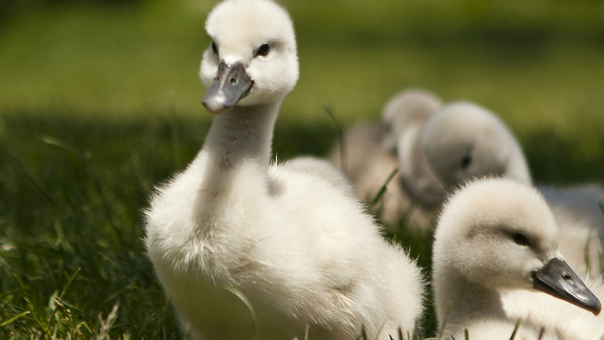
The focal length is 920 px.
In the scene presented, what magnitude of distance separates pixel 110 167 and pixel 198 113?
3235mm

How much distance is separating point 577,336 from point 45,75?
1041 centimetres

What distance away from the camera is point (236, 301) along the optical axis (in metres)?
2.36

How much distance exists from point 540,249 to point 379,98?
22.9 feet

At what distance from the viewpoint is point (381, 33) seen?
14192 mm

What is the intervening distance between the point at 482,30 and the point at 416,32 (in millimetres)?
1081

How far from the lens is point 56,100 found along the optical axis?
9.40 metres

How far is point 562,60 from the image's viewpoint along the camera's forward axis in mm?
12745

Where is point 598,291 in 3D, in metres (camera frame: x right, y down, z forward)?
(0.87, 0.35, 2.72)

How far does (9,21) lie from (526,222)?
13.2 metres

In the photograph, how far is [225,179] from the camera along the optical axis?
7.94 ft

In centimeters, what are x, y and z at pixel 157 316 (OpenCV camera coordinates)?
(-44, 45, 282)

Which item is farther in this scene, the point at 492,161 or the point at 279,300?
the point at 492,161

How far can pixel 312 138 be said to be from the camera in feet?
18.3

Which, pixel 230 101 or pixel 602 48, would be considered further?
pixel 602 48

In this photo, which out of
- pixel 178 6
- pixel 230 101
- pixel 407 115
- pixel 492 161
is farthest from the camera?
pixel 178 6

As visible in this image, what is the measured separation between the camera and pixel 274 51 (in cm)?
253

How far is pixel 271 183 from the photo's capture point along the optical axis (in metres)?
2.61

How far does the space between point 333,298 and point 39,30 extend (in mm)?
12620

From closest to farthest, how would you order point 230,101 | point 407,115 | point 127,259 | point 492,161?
point 230,101 < point 127,259 < point 492,161 < point 407,115

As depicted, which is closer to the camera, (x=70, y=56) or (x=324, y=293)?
(x=324, y=293)

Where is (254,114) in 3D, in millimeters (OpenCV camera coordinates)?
(-130, -153, 2533)

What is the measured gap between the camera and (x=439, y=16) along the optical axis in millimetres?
15390
